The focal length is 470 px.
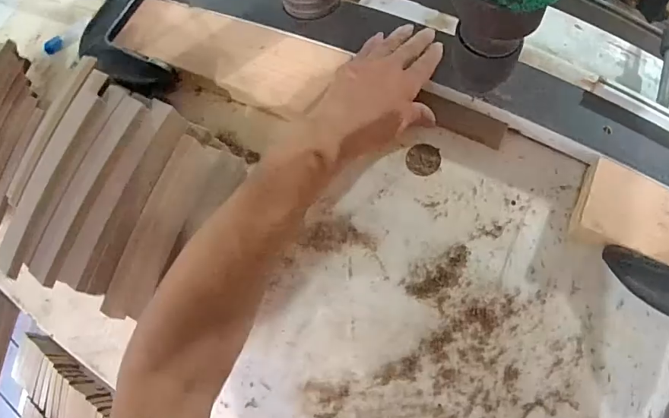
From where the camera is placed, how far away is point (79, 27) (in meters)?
0.594

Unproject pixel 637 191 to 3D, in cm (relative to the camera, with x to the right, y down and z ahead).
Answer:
(28.5, -2.0, 37.8)

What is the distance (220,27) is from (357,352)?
0.392 m

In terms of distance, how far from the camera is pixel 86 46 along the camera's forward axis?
52.1cm

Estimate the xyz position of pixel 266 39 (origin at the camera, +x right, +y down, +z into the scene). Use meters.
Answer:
(-0.081, -0.186, 0.494)

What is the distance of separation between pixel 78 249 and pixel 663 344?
556mm

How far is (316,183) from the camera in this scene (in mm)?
365

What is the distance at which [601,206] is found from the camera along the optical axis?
38.1cm

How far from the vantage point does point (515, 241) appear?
1.387 ft

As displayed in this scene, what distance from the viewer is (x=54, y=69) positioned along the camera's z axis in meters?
0.577

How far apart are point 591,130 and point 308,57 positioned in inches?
11.85

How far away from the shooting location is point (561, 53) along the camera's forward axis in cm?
49.2

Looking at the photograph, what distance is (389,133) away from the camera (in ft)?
1.301

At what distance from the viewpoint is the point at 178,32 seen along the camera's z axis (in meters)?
0.524

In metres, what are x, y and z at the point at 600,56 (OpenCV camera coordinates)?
(0.318, -0.198, 0.489)
